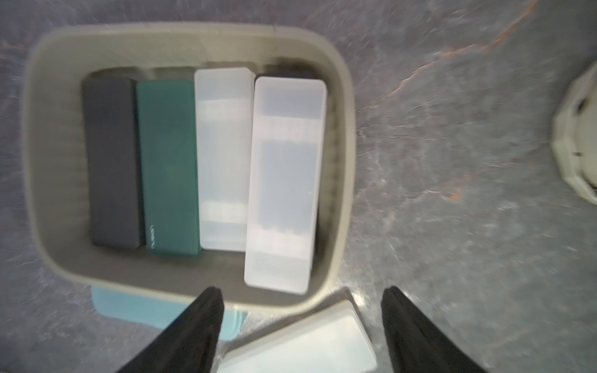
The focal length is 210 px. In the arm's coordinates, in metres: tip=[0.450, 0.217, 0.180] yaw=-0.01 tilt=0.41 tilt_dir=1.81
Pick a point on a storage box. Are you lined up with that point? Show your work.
Storage box: at (140, 51)
Going straight down, the gripper lands at: (313, 231)
Error right in the image ≈ -0.179 m
Error up in the image ≈ 0.167 m
Image right, in the arm's axes = (cos(yaw), sin(yaw)) = (cos(-0.01), sin(-0.01)) = (1.000, -0.010)
Image up, in the arm's axes = (-sin(yaw), cos(yaw)) = (0.010, 1.000)
Move = error right × image right + error up × image up = -0.179 × (1.000, -0.010) + 0.167 × (0.010, 1.000) = (-0.177, 0.169) m
Goal = tip + move = (0.450, 0.217) + (-0.177, 0.169) = (0.273, 0.386) m
Distance to move = √((-0.177)² + 0.169²) = 0.245 m
Lined up (within 0.02 m)? 0.245 ≥ 0.02, so no
